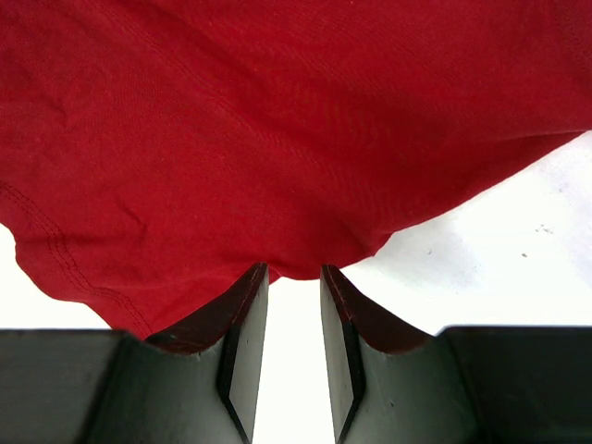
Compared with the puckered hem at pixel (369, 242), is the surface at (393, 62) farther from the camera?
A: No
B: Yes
A
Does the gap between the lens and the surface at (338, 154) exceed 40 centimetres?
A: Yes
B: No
B
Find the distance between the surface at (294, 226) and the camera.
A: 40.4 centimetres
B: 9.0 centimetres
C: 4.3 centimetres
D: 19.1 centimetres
D
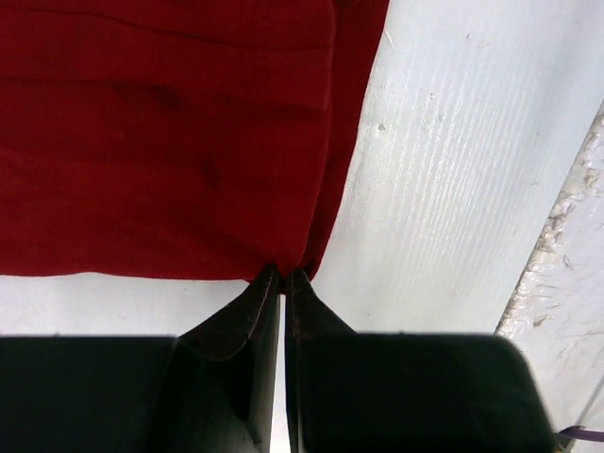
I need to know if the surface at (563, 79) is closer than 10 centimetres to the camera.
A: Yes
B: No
B
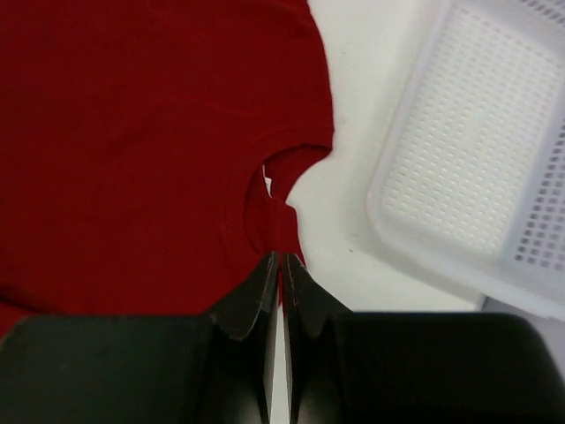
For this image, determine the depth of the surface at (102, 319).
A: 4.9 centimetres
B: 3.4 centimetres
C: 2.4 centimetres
B
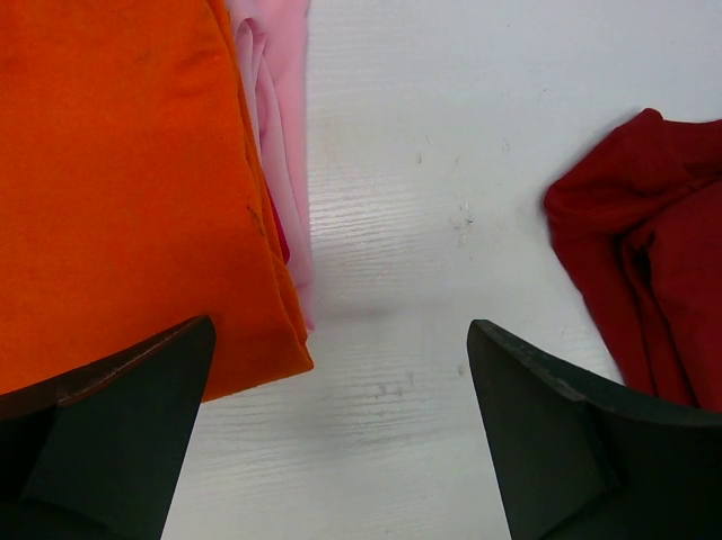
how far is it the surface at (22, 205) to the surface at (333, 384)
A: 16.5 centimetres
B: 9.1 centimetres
A
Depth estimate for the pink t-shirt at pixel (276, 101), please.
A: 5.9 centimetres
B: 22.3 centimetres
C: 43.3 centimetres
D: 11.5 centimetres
B
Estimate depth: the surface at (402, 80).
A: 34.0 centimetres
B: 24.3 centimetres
B
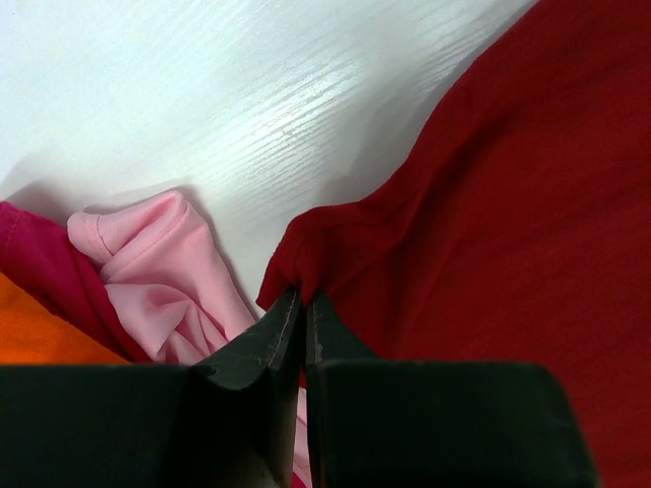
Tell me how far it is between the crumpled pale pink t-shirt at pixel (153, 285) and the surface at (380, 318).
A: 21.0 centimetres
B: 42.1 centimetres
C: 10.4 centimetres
C
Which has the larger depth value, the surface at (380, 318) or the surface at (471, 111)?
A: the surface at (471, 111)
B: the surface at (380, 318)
B
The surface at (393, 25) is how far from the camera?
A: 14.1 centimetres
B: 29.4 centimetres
A
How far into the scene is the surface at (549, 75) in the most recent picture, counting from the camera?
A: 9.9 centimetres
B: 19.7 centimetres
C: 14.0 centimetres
C
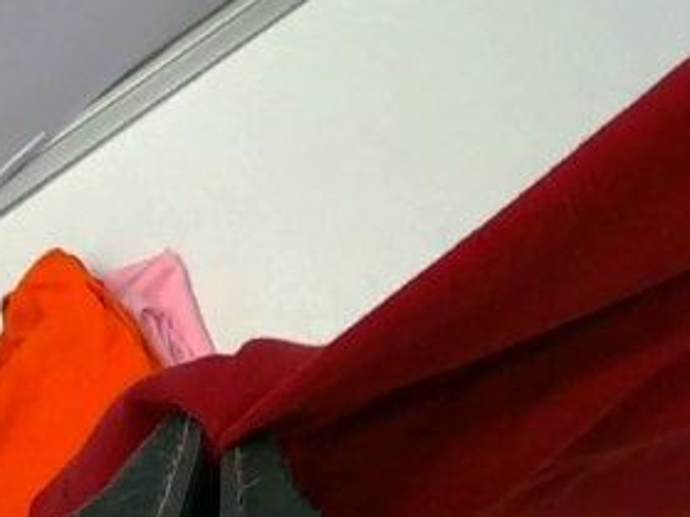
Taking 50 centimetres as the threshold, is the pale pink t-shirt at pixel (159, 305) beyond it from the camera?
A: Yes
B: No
A
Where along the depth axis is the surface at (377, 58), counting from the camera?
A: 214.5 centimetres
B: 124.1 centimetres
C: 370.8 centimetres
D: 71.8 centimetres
D
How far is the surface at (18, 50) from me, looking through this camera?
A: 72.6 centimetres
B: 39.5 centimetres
A
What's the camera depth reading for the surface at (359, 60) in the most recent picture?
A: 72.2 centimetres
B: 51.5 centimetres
A
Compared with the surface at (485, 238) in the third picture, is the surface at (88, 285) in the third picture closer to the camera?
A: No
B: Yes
B
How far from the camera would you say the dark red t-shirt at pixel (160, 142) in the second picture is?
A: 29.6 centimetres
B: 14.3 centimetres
B
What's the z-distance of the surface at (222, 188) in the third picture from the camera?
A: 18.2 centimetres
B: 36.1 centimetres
B
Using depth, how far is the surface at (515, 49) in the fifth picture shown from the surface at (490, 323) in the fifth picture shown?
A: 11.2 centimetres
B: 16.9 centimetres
A
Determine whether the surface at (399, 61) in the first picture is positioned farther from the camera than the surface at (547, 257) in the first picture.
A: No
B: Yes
A
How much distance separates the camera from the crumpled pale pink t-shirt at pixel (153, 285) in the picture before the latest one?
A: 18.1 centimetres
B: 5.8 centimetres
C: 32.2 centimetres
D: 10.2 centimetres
A
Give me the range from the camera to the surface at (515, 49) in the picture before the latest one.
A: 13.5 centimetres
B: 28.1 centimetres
A
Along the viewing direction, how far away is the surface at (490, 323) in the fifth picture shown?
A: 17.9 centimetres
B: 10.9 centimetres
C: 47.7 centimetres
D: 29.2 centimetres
A
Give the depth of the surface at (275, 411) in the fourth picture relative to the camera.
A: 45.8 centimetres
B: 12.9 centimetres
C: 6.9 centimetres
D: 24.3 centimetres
D
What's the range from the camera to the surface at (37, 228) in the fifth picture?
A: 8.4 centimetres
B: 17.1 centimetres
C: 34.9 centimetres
B
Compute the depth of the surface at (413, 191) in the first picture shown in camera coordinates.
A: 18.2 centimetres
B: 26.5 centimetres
A
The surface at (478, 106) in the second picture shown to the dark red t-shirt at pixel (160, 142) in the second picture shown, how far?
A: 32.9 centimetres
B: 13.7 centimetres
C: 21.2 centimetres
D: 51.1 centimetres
B
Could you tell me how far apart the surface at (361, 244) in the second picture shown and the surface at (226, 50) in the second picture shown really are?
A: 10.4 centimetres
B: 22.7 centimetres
A
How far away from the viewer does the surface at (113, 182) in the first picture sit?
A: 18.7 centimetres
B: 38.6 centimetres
A
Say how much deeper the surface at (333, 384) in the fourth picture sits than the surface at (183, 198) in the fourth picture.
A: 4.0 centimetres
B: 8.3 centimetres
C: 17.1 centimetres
B
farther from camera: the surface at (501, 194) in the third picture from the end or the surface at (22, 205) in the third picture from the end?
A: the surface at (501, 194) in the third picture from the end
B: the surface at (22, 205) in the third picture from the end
A
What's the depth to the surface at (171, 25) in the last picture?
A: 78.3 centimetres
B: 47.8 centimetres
A
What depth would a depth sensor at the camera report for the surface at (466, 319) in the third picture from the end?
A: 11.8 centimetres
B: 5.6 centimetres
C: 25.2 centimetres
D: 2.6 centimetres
C
